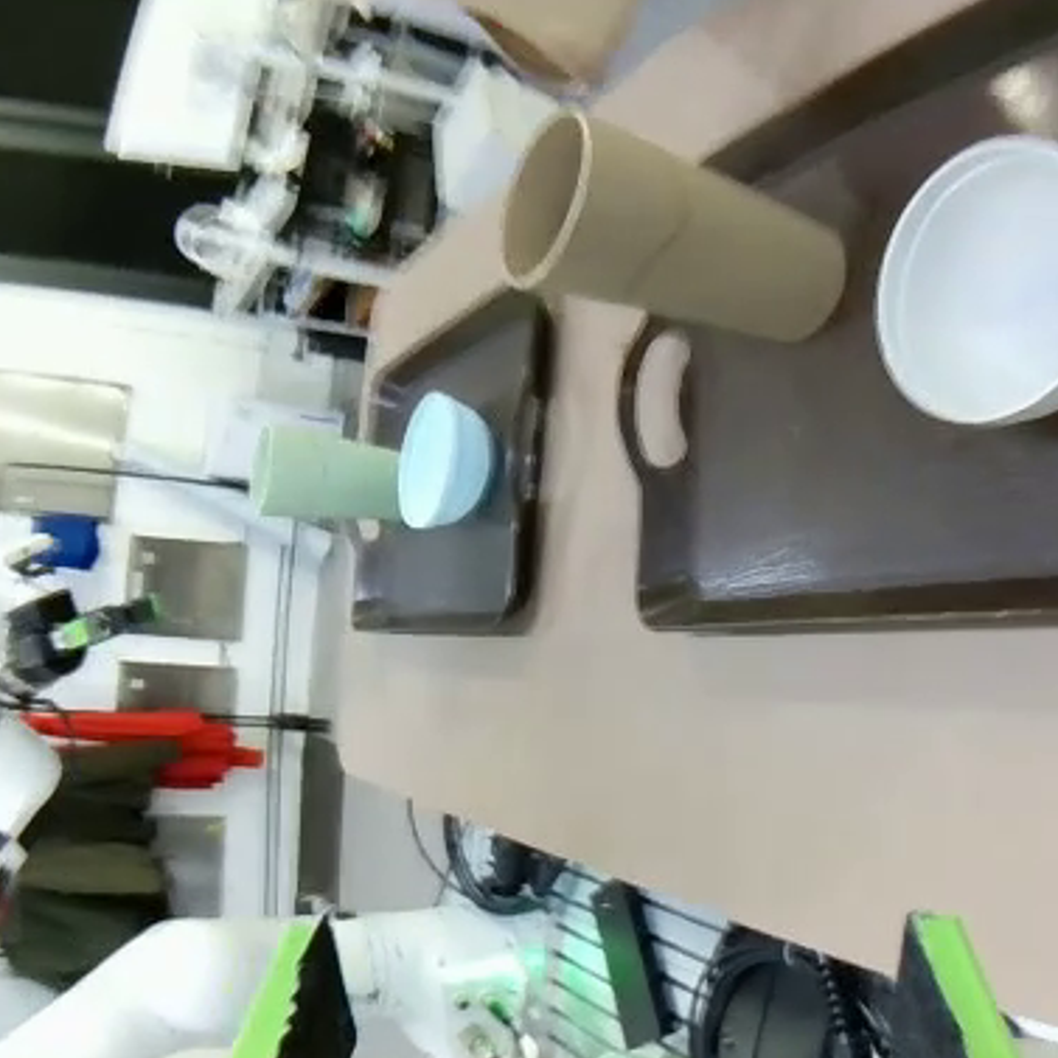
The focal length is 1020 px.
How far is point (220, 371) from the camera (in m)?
4.198
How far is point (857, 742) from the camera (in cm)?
47.8
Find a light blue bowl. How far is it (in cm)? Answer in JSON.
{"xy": [444, 453], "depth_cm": 79.6}
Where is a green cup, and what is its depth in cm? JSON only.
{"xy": [307, 472], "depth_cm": 88.8}
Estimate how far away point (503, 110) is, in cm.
257.5
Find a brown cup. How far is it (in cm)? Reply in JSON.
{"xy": [613, 220], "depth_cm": 40.8}
